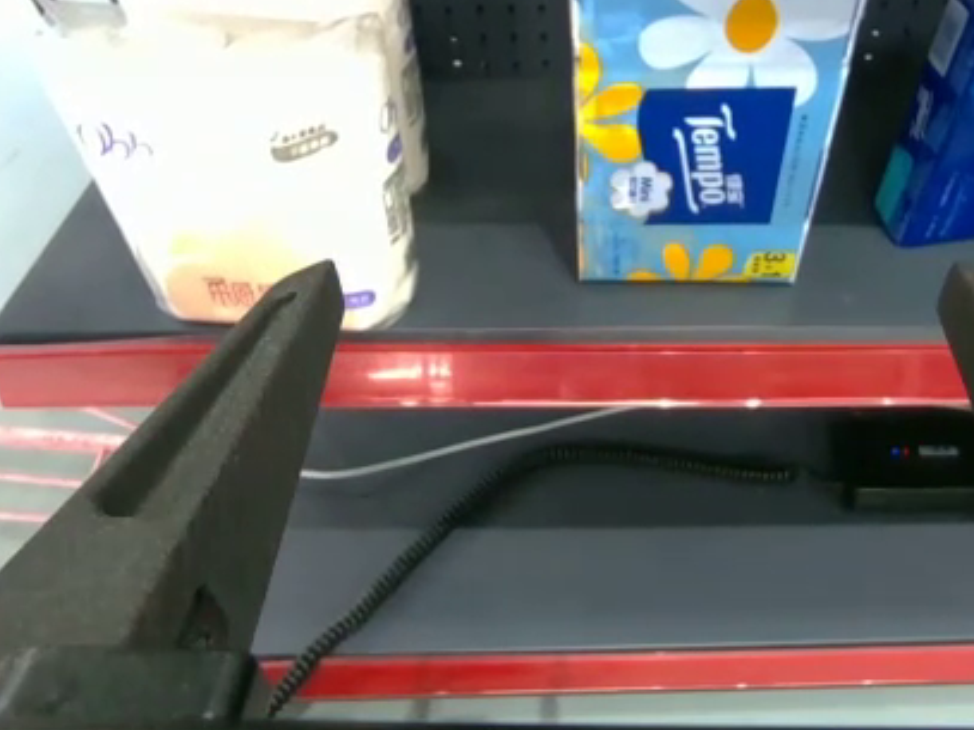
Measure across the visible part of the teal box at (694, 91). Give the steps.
Real size ≈ 13.1 cm
Endpoints: (575, 94), (843, 89)
Apparent size = sqrt((843 - 575)^2 + (94 - 89)^2) = 268 px
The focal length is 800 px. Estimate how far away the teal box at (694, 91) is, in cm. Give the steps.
Depth = focal length * real size / apparent size = 800 * 13.1 / 268 = 39.1 cm
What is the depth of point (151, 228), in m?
0.42
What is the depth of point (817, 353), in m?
0.46
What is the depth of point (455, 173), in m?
0.56
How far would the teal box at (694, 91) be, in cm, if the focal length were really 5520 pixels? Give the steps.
Depth = focal length * real size / apparent size = 5520 * 13.1 / 268 = 269.8 cm
